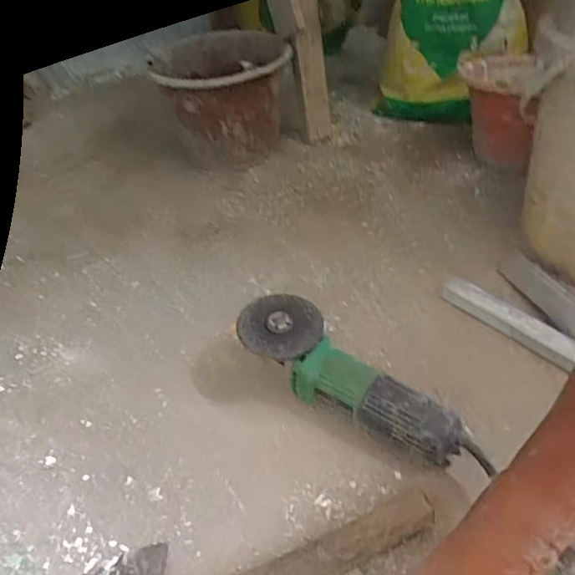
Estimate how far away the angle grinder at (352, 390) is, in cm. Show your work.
Opposite edges: (257, 297), (490, 477)
Physical size ~ 33.0 cm
Apparent size = sqrt((490 - 257)**2 + (477 - 297)**2) = 294 px
Focal length ~ 530 px
Depth = focal length * physical size / apparent size = 530 * 33.0 / 294 = 59.5 cm
